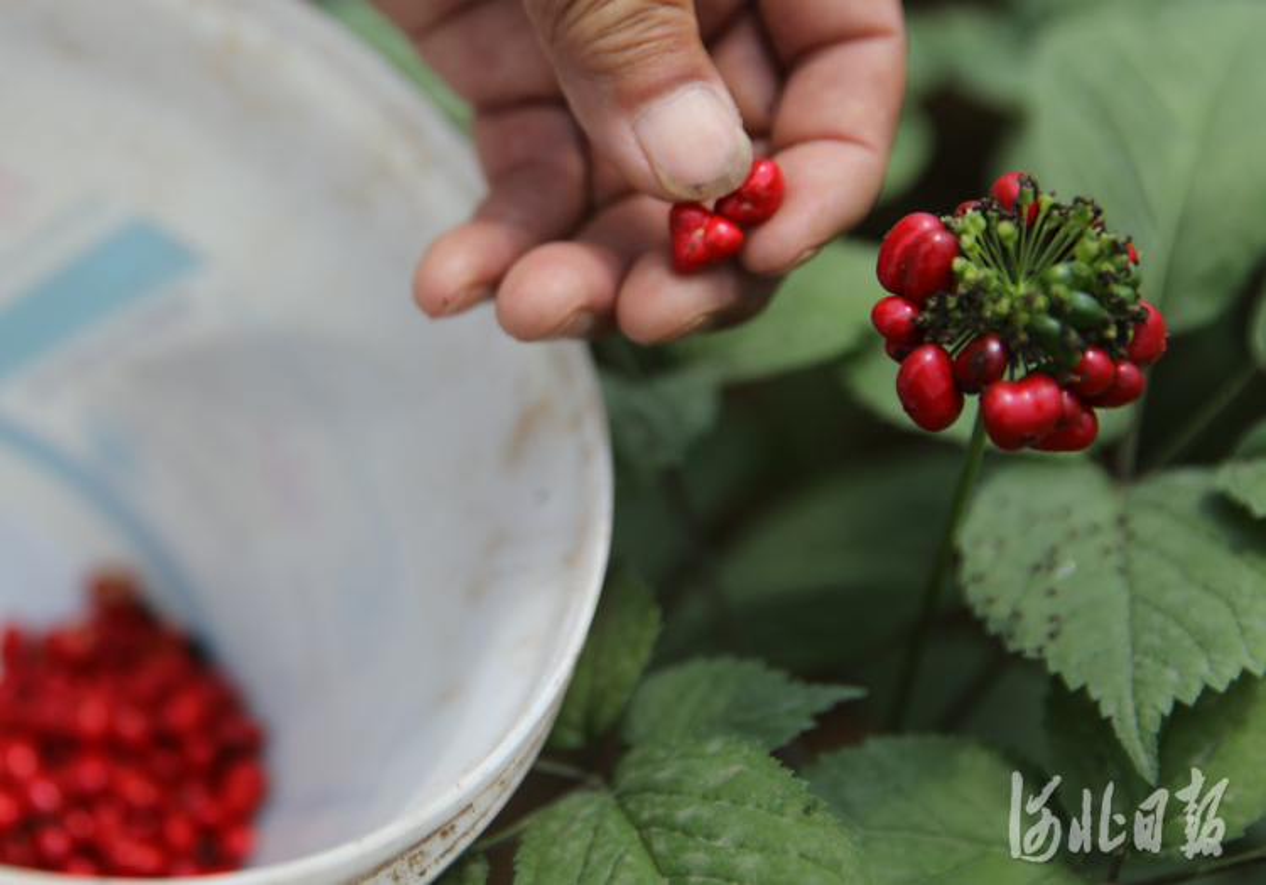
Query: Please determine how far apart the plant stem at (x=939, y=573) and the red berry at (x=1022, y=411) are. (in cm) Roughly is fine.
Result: ~5cm
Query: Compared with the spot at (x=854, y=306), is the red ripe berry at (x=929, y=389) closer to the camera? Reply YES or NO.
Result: YES
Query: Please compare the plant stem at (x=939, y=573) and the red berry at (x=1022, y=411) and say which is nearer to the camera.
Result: The red berry.
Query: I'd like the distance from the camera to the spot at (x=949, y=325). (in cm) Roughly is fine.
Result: That's 18cm.
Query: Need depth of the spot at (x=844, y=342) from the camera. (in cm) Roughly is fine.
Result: Its depth is about 28cm.
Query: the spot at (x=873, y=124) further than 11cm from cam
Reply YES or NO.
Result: YES
